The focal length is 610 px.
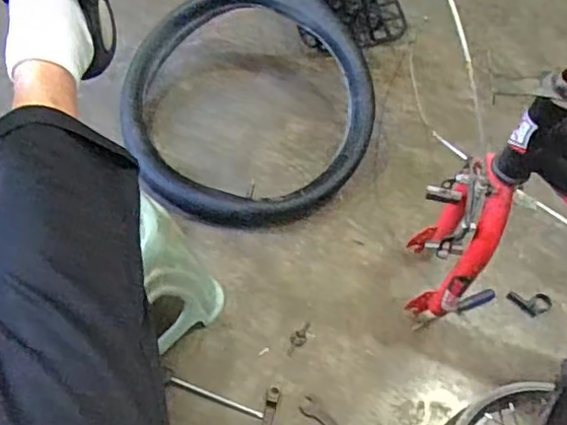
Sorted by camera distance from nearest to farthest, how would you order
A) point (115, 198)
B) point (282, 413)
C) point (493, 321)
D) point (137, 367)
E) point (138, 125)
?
1. point (137, 367)
2. point (115, 198)
3. point (282, 413)
4. point (493, 321)
5. point (138, 125)

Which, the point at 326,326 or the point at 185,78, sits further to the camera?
the point at 185,78

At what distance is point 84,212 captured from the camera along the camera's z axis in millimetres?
562

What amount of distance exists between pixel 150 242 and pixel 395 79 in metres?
0.573

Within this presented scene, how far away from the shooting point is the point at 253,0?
37.50 inches

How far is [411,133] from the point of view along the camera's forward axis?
96.5 cm

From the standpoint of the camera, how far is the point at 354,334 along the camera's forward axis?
0.811 metres

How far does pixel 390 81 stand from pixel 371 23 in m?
0.097

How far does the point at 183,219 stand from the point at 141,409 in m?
0.446

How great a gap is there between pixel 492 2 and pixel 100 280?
0.959 m

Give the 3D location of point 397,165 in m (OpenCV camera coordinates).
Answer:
(0.176, -0.072, 0.944)

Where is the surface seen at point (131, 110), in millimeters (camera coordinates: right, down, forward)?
(-233, -156, 942)

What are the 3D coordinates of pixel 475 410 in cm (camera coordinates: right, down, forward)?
(23.1, 23.8, 71.7)

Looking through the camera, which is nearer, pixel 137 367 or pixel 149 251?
pixel 137 367

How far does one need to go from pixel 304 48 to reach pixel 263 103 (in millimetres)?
144

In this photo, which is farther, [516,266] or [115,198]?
[516,266]

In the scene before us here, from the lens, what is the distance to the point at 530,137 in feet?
1.801

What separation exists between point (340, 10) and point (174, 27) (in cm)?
25.6

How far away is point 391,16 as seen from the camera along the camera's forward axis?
106.8 cm

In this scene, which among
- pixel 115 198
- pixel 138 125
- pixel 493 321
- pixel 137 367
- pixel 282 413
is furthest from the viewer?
pixel 138 125

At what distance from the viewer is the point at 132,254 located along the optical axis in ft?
1.880

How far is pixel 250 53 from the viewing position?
104.3 cm

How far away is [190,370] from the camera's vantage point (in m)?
0.770
